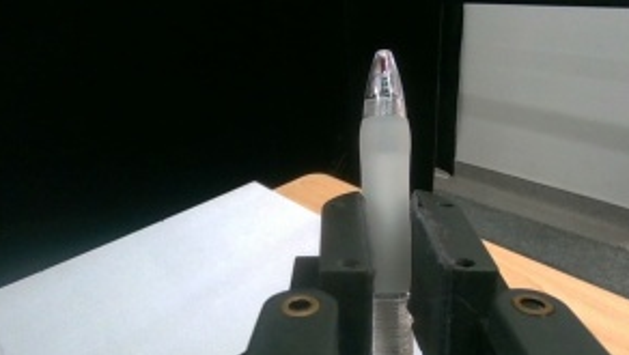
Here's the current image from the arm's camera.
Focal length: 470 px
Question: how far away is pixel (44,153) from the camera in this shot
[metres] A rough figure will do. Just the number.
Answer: 0.95

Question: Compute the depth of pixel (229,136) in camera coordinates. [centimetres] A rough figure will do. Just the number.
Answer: 124

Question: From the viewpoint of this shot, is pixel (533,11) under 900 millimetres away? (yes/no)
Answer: no

